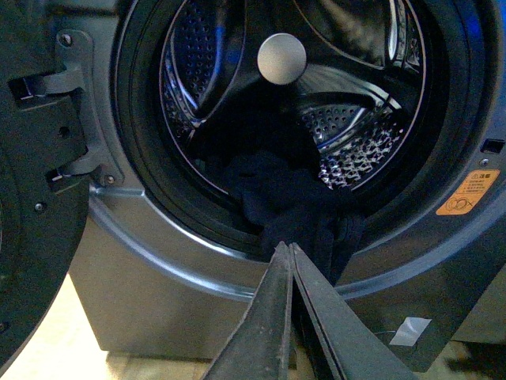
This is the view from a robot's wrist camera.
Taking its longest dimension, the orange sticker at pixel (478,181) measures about 6.5 centimeters.
